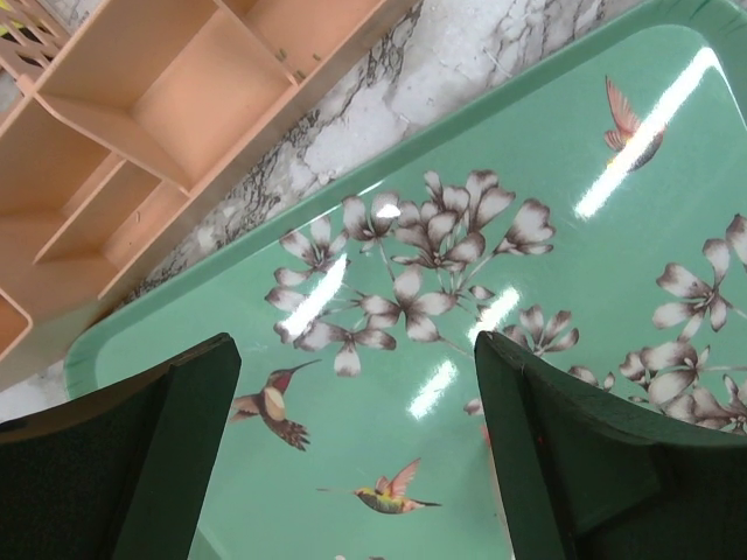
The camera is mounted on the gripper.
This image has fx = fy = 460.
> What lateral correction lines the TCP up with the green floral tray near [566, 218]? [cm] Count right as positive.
11.7
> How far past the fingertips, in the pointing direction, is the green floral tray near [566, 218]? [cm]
11.5
